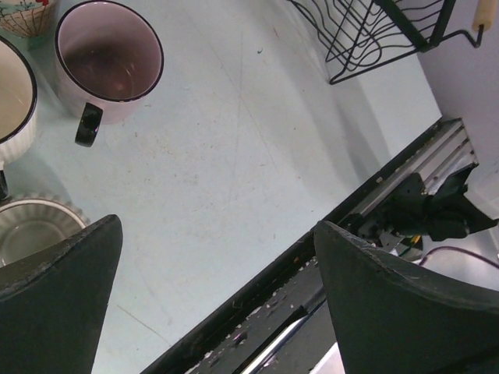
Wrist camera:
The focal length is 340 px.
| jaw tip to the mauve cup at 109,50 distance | 0.27 metres. |
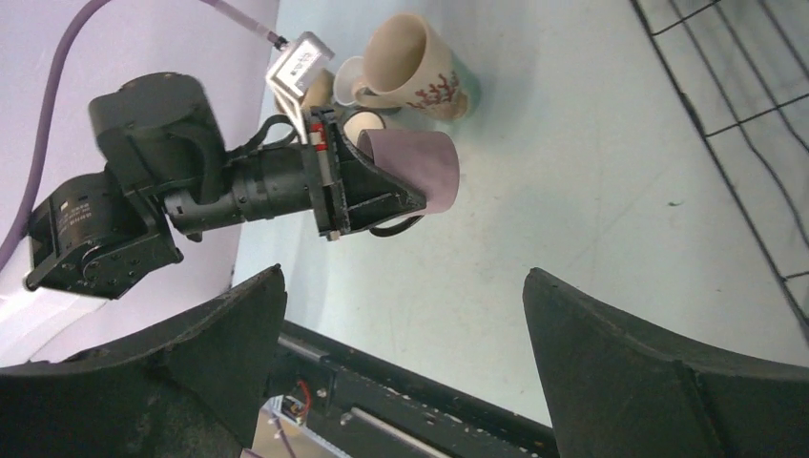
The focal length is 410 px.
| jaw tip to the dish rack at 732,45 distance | 0.42 metres. |
